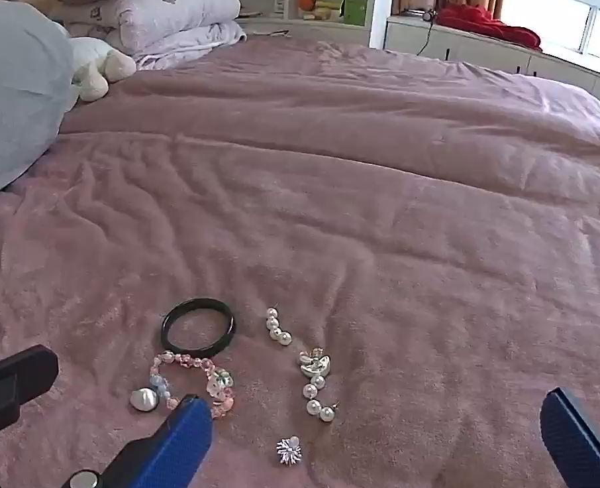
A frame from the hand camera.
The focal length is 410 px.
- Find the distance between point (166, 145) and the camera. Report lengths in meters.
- Approximately 0.718 meters
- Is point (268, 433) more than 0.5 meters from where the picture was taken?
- No
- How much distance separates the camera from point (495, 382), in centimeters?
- Approximately 30.9 centimeters
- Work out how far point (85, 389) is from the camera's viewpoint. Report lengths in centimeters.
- Approximately 31.6 centimeters
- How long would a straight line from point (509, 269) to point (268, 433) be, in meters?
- Approximately 0.325 meters
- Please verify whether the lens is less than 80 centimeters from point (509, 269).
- Yes
